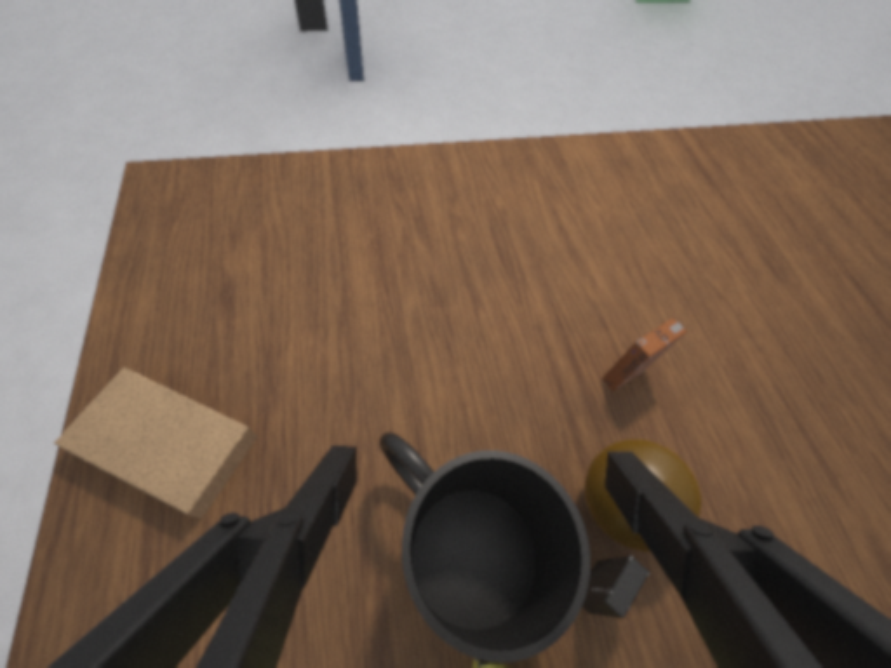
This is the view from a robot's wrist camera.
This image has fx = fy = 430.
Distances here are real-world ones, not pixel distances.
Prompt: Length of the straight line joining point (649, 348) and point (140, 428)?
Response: 341 mm

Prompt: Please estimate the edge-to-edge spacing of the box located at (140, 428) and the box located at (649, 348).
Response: 264 mm

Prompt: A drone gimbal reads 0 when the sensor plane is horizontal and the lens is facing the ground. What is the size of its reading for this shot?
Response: 30 deg

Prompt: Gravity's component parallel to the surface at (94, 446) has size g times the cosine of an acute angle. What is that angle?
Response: 90 deg

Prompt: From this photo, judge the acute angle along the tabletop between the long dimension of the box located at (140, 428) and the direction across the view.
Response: 24 deg

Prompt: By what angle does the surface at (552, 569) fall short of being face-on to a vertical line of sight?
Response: 89 deg

